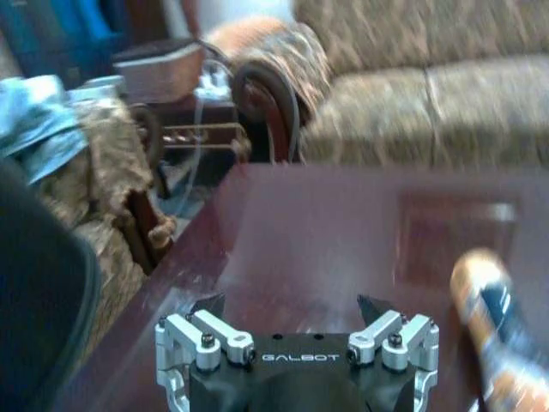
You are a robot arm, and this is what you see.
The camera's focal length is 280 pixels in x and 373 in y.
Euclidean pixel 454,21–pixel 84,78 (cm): 256.0
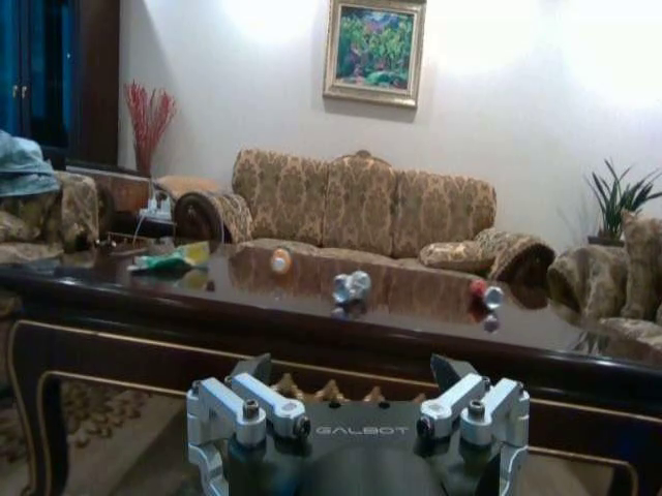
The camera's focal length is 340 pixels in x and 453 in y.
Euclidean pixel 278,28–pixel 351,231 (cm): 143.8
